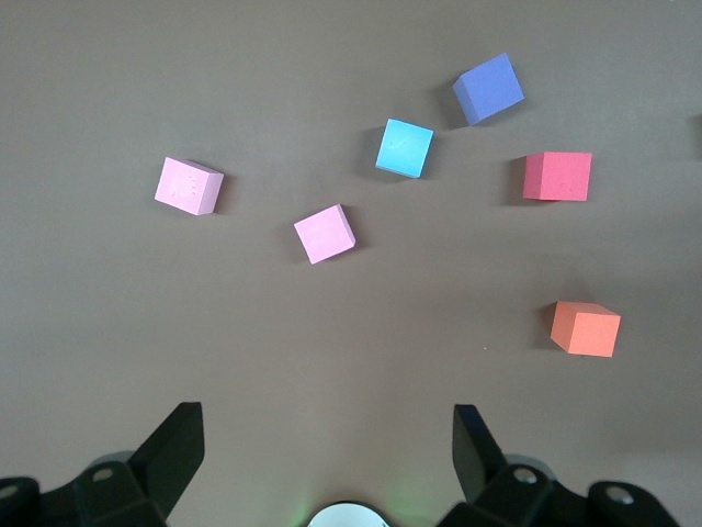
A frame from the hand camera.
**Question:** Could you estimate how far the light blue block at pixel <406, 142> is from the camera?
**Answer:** Along the camera's viewing axis, the light blue block at pixel <406, 142> is 54.4 centimetres out.

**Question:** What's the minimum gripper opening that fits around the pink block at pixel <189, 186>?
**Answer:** The width of the pink block at pixel <189, 186> is 7.7 centimetres.

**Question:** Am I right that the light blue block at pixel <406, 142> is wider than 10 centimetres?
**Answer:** No.

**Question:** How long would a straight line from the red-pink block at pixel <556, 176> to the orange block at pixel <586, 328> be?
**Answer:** The distance from the red-pink block at pixel <556, 176> to the orange block at pixel <586, 328> is 21.0 centimetres.

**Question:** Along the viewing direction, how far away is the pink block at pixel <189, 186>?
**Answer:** In camera coordinates, the pink block at pixel <189, 186> has a depth of 56.9 centimetres.

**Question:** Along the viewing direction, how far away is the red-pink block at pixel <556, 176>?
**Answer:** The depth of the red-pink block at pixel <556, 176> is 54.2 centimetres.

